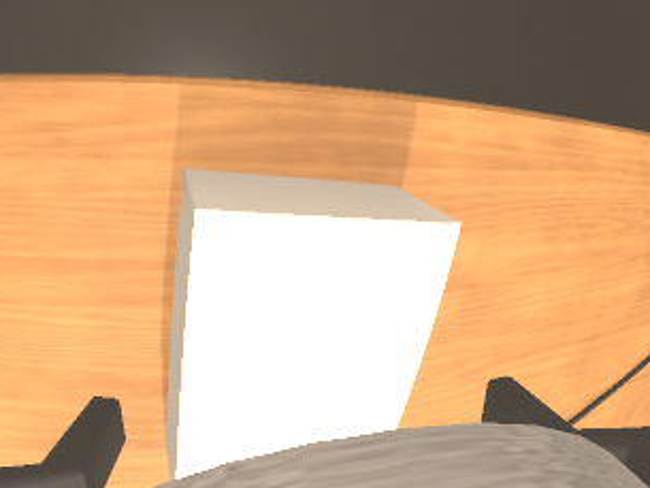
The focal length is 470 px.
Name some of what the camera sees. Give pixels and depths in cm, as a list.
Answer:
- box (297, 312): 12.8 cm

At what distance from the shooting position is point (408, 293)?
139 mm

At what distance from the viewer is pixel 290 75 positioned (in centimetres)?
105.6

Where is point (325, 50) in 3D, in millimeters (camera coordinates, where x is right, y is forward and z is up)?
(8, 1060, 464)

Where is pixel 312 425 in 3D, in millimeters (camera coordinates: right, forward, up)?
(-3, 148, -60)

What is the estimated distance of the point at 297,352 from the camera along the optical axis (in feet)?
0.438

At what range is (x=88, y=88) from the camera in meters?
0.125

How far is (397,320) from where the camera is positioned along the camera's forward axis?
14.2 centimetres

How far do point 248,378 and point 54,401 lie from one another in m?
0.095

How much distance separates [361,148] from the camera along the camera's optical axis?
0.165m

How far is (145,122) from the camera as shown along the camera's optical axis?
13.6 centimetres

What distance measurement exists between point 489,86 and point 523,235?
3.960 feet

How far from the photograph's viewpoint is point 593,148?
0.212 meters

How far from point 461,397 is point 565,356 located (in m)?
0.084
